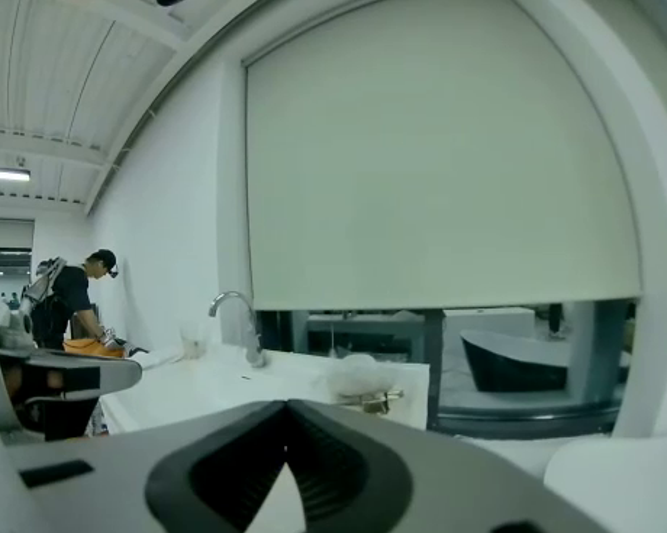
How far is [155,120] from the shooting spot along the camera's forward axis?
1.306 metres

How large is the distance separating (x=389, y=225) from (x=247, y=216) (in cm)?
68.0

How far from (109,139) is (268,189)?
96.06 inches

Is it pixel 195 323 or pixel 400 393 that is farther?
pixel 195 323

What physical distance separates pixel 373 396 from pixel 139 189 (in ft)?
6.781

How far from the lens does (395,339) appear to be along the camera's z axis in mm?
1246

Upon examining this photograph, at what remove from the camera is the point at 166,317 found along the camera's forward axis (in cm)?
101.2

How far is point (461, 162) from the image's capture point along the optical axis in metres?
0.664

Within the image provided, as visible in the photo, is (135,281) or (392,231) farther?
(135,281)

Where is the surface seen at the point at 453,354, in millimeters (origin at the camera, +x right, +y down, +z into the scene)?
(829, 569, 1365)

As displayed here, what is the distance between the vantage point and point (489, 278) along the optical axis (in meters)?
0.618

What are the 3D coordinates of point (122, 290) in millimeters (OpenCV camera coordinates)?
(-1866, 176, 1386)

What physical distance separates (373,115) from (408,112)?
132 mm

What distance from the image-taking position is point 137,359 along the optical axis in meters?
0.563

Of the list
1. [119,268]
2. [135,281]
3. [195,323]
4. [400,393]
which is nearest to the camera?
[400,393]

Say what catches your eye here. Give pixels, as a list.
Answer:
- person [81, 297]

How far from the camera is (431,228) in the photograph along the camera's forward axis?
2.284 ft

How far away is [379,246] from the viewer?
76.0 cm
